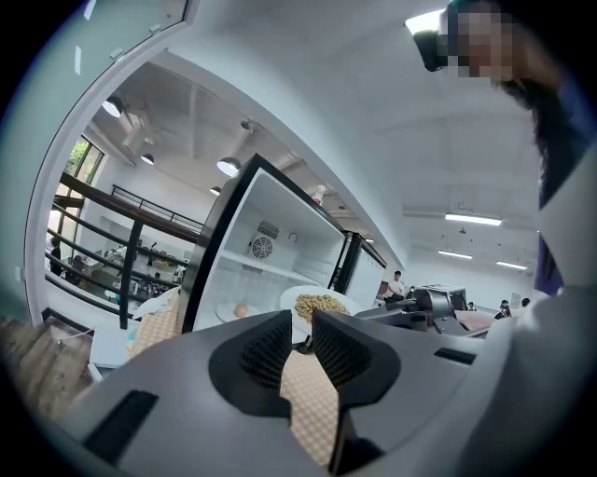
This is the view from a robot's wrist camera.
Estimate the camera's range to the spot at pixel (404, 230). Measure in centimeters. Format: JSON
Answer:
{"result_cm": 403.5}
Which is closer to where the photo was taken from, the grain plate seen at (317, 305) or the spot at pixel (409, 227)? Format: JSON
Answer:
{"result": "grain plate seen at (317, 305)"}
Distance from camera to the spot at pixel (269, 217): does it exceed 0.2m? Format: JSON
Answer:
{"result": true}
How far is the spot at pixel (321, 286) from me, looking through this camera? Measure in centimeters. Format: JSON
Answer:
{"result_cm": 49.5}
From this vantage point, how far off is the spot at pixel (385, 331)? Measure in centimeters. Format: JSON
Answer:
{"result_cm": 6.4}
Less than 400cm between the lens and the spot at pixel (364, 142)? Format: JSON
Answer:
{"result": true}
